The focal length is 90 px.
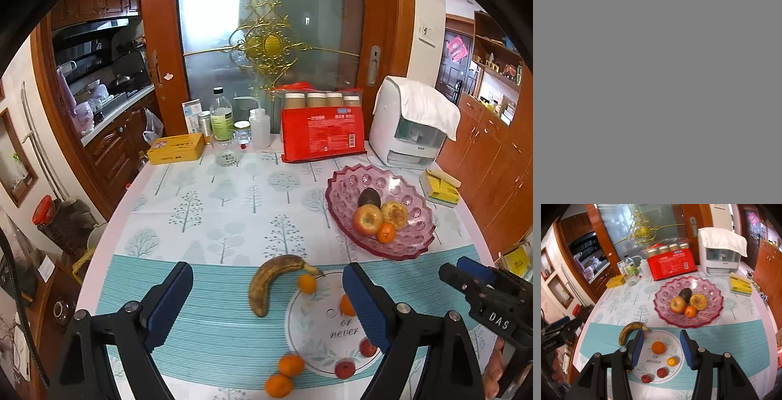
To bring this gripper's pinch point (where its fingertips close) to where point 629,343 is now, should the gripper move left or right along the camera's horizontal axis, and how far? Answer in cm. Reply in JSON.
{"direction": "left", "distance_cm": 3.5}

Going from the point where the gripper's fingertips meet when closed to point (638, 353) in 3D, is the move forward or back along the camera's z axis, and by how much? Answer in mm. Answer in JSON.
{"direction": "back", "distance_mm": 45}

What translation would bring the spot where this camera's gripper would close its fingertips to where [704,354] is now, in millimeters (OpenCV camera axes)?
(38, 6, -60)

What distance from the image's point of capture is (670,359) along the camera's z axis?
245 millimetres

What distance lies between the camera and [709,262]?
408mm

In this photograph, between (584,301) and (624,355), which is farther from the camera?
(584,301)

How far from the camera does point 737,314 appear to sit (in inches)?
11.74

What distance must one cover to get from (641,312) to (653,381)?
306 mm

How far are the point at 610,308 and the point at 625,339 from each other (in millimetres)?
279

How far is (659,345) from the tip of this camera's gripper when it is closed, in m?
0.173

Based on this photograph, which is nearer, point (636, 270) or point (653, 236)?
point (653, 236)

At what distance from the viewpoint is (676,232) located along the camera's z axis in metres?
0.482

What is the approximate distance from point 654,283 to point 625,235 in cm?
47.9

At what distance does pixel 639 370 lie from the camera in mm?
263

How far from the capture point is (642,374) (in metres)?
0.253

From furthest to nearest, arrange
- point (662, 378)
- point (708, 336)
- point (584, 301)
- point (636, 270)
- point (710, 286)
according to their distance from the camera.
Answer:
point (584, 301)
point (636, 270)
point (710, 286)
point (708, 336)
point (662, 378)

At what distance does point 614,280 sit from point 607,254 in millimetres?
276

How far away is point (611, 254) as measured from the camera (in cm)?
62.4

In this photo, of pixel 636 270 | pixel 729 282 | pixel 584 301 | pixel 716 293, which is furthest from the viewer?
pixel 584 301

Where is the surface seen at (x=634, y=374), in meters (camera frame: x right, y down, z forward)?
(-0.097, 0.239, 0.254)

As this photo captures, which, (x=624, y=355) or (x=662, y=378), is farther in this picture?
(x=662, y=378)

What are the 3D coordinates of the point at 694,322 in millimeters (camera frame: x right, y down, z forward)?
(109, 50, 295)

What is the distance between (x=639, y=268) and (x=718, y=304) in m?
0.600

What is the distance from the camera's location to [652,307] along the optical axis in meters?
0.438

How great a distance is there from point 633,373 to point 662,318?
0.231 metres

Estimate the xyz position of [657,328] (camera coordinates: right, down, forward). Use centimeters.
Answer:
(-1.7, 8.4, 35.9)

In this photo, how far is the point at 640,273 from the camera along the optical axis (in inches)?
26.53
